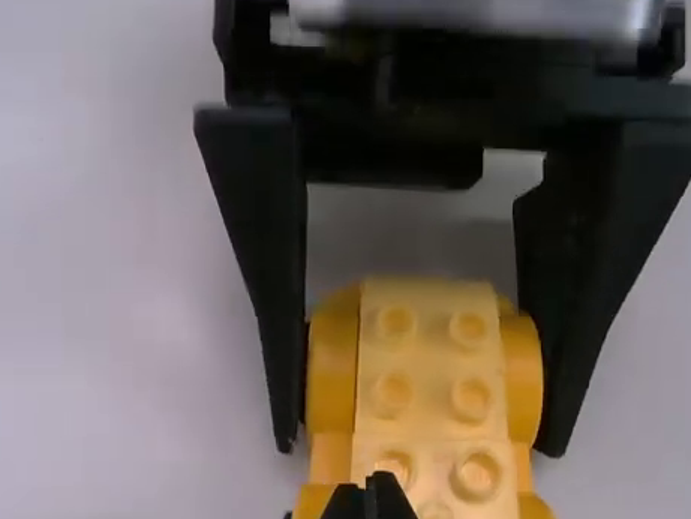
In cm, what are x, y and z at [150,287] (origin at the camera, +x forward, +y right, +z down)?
(18.6, -6.1, 0.9)

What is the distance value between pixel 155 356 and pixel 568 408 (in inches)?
4.55

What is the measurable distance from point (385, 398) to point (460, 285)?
0.036m

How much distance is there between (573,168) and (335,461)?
8.9 cm

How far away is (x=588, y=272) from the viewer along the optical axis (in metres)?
0.127

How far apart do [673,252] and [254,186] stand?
0.490 ft

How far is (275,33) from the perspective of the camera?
126 millimetres

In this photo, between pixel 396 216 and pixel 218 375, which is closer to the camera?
pixel 218 375

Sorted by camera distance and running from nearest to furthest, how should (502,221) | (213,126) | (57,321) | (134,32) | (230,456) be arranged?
(213,126) → (230,456) → (57,321) → (502,221) → (134,32)

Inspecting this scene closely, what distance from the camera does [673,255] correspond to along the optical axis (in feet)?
0.635

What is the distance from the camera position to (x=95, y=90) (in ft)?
0.785

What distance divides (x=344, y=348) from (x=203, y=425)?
5.4 centimetres

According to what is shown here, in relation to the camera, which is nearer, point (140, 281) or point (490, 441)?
point (490, 441)

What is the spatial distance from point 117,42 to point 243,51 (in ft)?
0.525

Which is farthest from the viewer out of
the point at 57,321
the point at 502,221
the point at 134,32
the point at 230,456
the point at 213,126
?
the point at 134,32

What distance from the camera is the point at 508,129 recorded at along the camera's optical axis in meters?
0.128

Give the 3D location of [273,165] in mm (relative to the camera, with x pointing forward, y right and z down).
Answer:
(119, -14, -19)

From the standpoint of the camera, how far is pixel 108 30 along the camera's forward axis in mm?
261

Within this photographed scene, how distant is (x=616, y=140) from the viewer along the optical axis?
0.397 feet

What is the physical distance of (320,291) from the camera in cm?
18.5

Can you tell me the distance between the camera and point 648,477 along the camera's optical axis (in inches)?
5.95

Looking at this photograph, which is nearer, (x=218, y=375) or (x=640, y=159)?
(x=640, y=159)

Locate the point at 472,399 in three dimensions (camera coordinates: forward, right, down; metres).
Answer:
(0.124, 0.027, 0.030)
